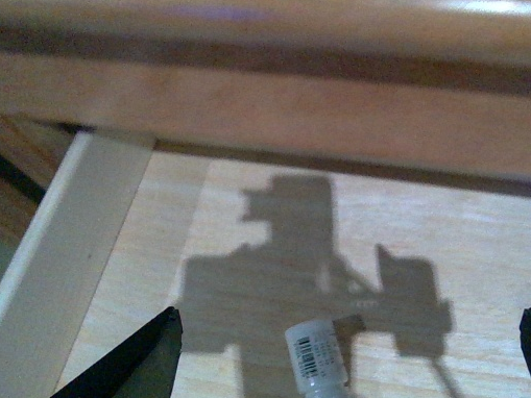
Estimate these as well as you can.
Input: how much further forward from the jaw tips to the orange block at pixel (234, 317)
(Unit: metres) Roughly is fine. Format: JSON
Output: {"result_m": null}
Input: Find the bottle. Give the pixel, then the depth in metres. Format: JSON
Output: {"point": [318, 372], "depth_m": 0.23}
